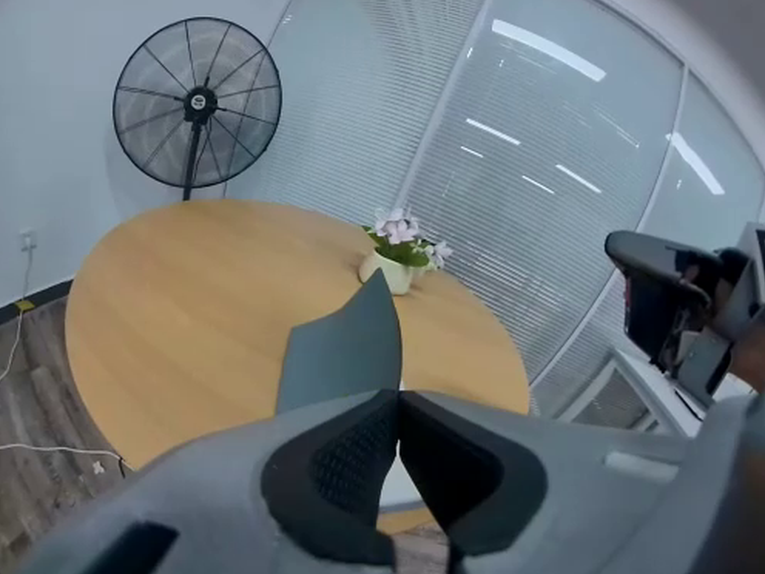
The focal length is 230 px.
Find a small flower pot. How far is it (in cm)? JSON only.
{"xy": [397, 275], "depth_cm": 51.6}
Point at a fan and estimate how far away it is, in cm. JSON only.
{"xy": [207, 97], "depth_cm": 72.6}
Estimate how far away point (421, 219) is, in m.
1.071
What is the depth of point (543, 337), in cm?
108.5
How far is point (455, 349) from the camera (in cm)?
42.8
